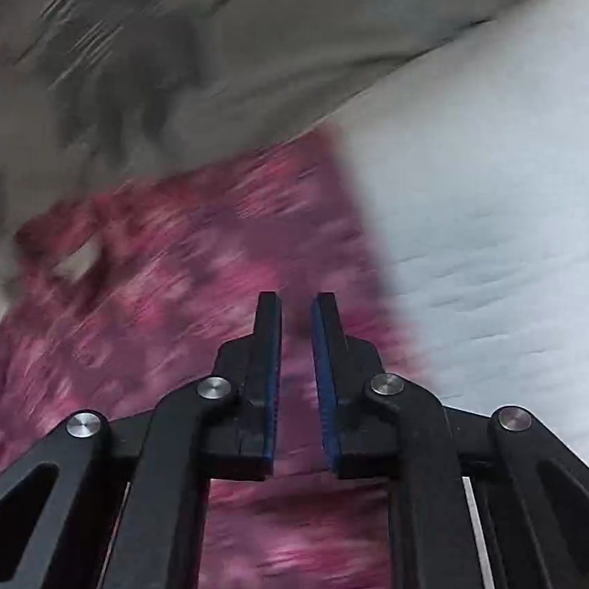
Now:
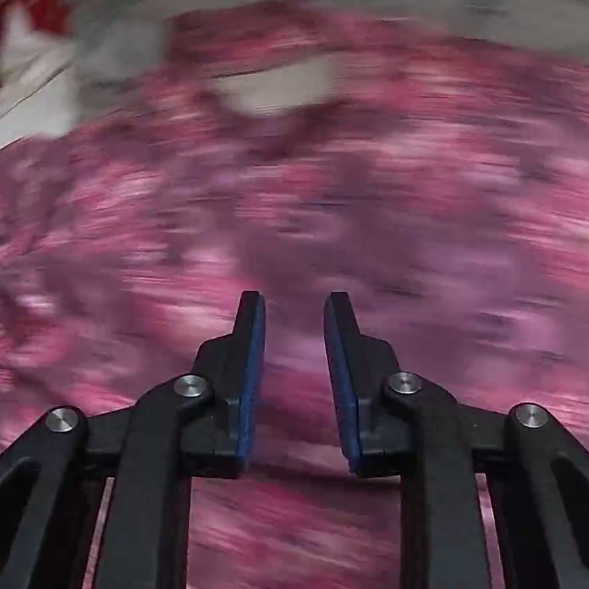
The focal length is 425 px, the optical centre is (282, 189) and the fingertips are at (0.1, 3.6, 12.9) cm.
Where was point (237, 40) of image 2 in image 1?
[57, 234]
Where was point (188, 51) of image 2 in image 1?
[34, 251]
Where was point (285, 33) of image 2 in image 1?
[77, 220]
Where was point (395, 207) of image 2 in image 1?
[132, 331]
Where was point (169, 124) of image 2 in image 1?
[45, 302]
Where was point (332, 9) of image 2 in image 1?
[95, 192]
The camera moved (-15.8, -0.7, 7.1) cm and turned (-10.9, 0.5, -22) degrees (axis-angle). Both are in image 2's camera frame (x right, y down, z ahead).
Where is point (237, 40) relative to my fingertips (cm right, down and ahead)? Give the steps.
Same point in image 1: (57, 234)
Lens distortion: too large to triangulate
Depth ≈ 24.5 cm
Right of the camera ≈ -2.7 cm
Down from the camera ≈ -9.0 cm
From the fingertips = (right, down, depth) - fingertips = (-2.7, -9.0, 24.5) - (0.1, 3.6, 12.9) = (-2.8, -12.6, 11.6) cm
Is that point where the fingertips would close? no
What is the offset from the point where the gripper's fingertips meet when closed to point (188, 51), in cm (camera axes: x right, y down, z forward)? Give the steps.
Same point in image 1: (34, 251)
Lens distortion: too large to triangulate
Depth ≈ 25.8 cm
Right of the camera ≈ -6.0 cm
Down from the camera ≈ -8.8 cm
From the fingertips = (right, down, depth) - fingertips = (-6.0, -8.8, 25.8) - (0.1, 3.6, 12.9) = (-6.1, -12.4, 12.9) cm
Is that point where the fingertips would close? no
